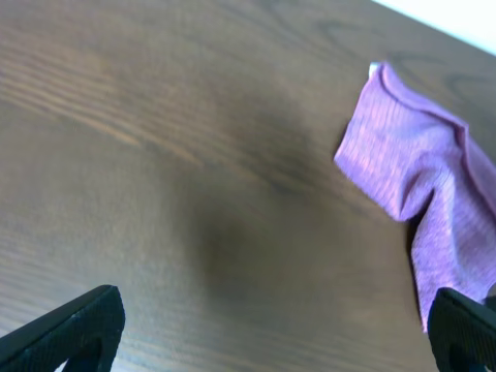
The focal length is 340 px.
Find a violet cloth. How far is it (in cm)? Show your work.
Position in the image: (409, 156)
Endpoints: (373, 72), (489, 290)
Size in pixels = √((489 - 373)² + (290 - 72)²) = 247 px
True size ≈ 29.4 cm
Distance from the camera = focal length · true size / size in pixels = 340 · 29.4 / 247 = 40.5 cm
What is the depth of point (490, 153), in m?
0.457
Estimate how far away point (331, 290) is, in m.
0.322
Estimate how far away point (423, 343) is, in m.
0.331
